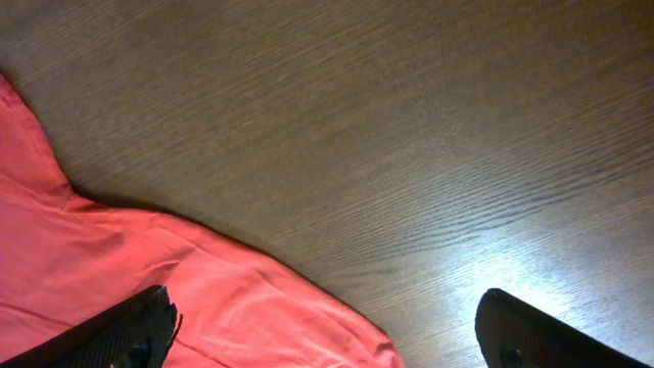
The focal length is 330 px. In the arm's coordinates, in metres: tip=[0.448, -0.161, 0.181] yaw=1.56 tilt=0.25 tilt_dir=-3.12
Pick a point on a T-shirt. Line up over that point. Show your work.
T-shirt: at (87, 250)
Going straight down, the gripper lands at: (327, 185)
Error right in the picture ≈ -0.217 m
Error up in the picture ≈ -0.062 m
Picture right, in the arm's axes = (cos(yaw), sin(yaw)) = (cos(1.56), sin(1.56)) = (0.011, 1.000)
Picture up, in the arm's axes = (-sin(yaw), cos(yaw)) = (-1.000, 0.011)
Move = error right * picture right + error up * picture up = -0.217 * (0.011, 1.000) + (-0.062) * (-1.000, 0.011) = (0.060, -0.218) m
Goal = tip + move = (0.448, -0.161) + (0.060, -0.218) = (0.508, -0.379) m
Length of the move = sqrt(0.060^2 + (-0.218)^2) = 0.226 m
Lined up to begin with (within 0.02 m)? 0.226 >= 0.02, so no
